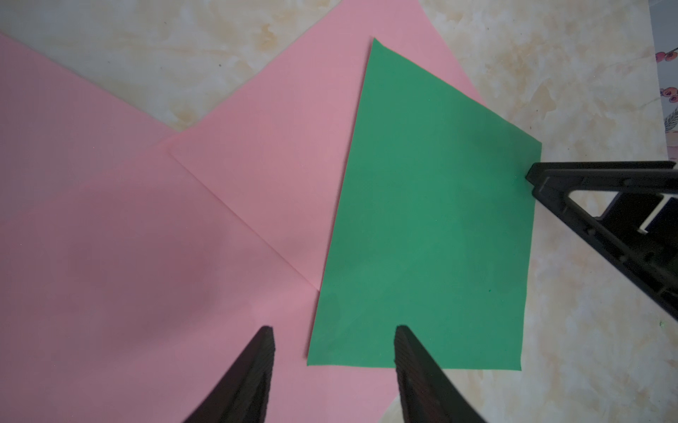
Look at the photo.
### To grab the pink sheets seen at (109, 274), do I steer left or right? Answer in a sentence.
I'd say left.

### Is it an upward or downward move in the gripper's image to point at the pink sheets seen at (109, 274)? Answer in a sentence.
The gripper should go up.

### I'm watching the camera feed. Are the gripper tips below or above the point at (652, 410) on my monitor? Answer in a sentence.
The gripper tips appear above the point at (652, 410) in the image.

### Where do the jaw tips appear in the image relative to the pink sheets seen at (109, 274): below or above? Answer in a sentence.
In the image, the jaw tips are below the pink sheets seen at (109, 274).

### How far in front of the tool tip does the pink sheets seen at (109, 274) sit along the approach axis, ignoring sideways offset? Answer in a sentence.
It's 0.015 m.

